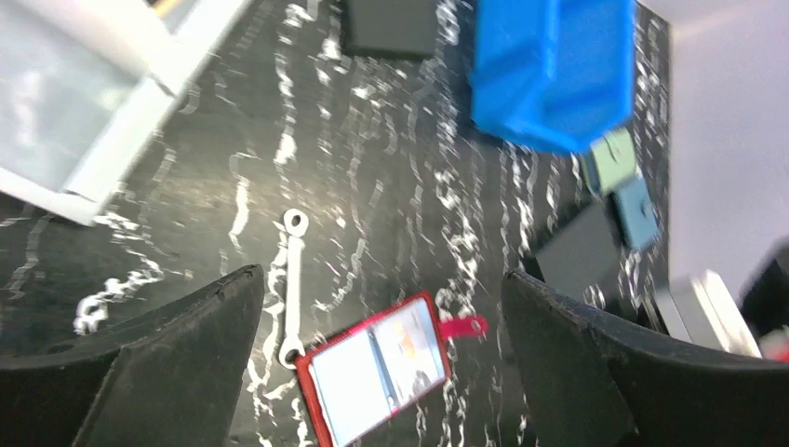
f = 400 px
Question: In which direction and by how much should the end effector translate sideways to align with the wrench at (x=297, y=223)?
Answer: left: 3.1 in

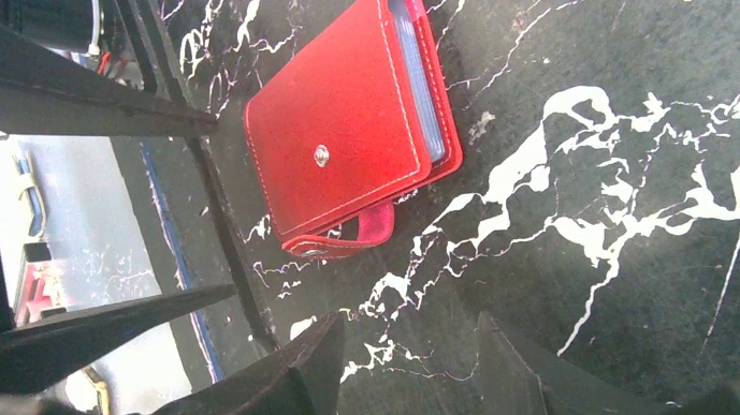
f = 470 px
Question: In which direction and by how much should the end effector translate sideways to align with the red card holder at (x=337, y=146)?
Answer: left: 1.1 in

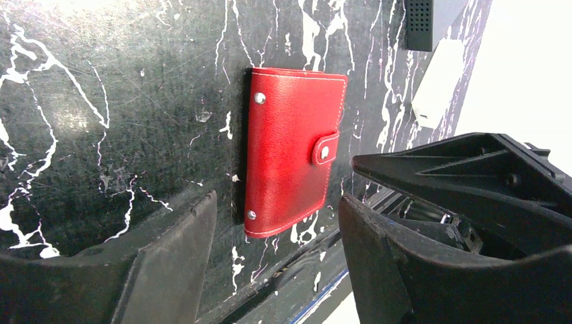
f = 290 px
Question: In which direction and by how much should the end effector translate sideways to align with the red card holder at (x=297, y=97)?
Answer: right: 0.5 in

